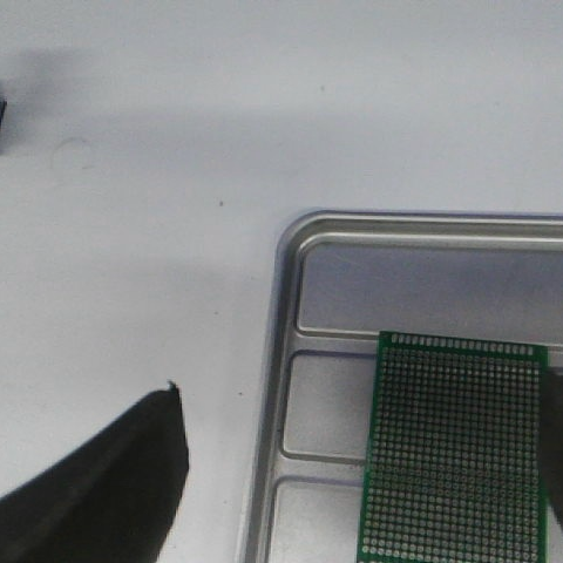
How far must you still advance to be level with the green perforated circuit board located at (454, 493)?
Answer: 6.0 cm
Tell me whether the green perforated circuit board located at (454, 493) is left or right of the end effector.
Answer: Right
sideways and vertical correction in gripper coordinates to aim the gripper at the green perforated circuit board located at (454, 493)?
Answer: 3.2 cm to the right / 7.0 cm down
